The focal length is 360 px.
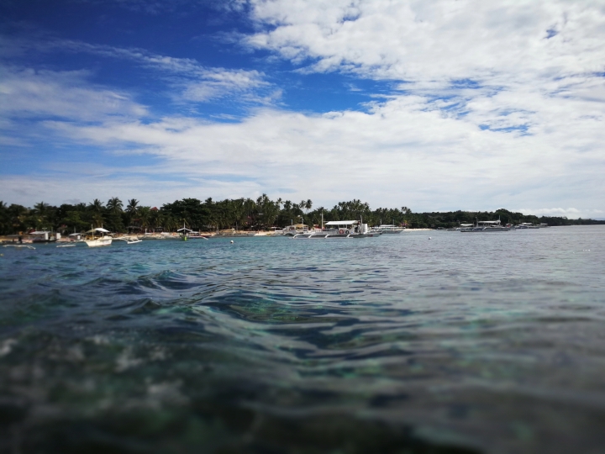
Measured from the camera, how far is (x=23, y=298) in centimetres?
898

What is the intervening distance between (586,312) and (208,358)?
7.00m

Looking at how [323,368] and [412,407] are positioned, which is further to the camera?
[323,368]

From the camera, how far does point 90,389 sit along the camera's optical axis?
3703 millimetres

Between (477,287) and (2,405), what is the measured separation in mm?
10533

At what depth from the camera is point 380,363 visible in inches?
172

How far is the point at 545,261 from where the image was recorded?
18328 mm

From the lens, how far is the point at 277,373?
4.15 m

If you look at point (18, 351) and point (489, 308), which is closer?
point (18, 351)

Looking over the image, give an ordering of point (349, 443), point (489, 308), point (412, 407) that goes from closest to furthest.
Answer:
point (349, 443) → point (412, 407) → point (489, 308)

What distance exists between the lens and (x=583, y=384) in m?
3.59

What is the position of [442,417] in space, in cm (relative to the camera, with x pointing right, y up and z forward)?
(115, -157, 297)

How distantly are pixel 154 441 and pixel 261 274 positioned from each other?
13404 mm

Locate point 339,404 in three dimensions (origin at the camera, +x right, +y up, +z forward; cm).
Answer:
(33, -161, 328)

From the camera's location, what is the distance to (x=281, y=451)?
263 cm

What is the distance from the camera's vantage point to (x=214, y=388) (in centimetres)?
371

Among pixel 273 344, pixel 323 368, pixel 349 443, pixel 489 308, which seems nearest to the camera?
pixel 349 443

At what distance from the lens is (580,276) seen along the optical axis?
12516 millimetres

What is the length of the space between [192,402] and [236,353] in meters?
1.55

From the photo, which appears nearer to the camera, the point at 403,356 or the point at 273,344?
the point at 403,356

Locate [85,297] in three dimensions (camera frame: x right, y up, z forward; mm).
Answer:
(-5728, -1850, 9508)

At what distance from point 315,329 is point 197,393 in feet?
9.67

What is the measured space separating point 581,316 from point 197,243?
68358 millimetres
